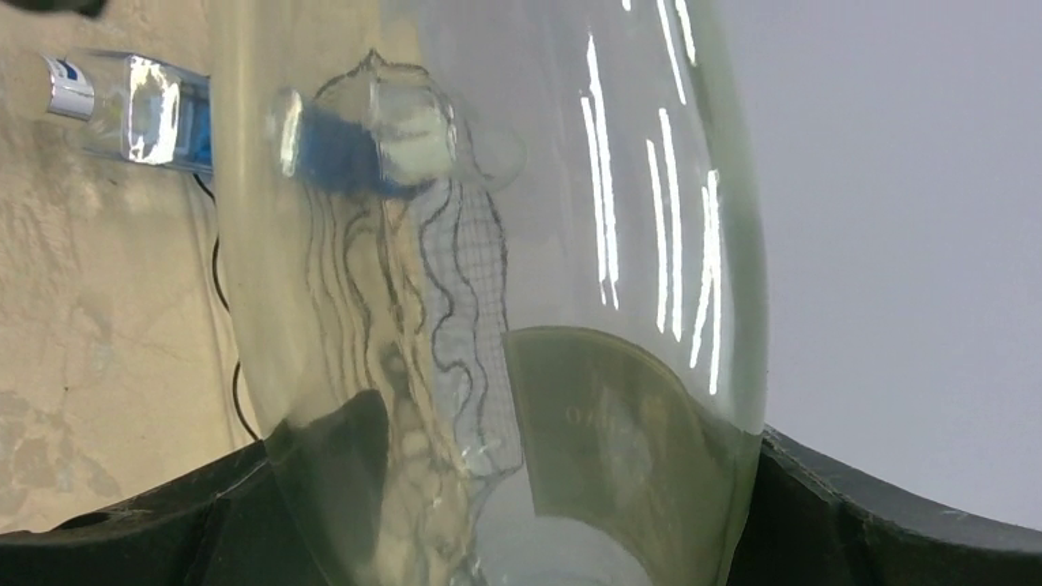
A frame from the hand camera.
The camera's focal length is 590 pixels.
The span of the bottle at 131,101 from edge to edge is 0.059 metres.
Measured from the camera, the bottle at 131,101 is 0.328 metres away.
